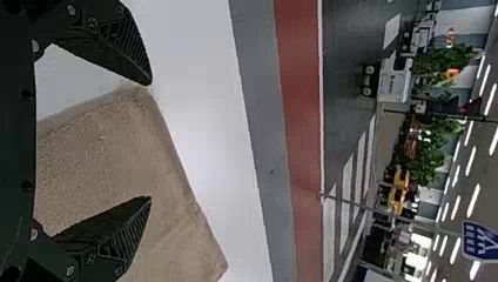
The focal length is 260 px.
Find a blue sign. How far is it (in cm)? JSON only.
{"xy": [479, 237], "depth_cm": 238.3}
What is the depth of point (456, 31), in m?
9.885
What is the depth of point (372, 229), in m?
8.109
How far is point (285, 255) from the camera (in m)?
2.799
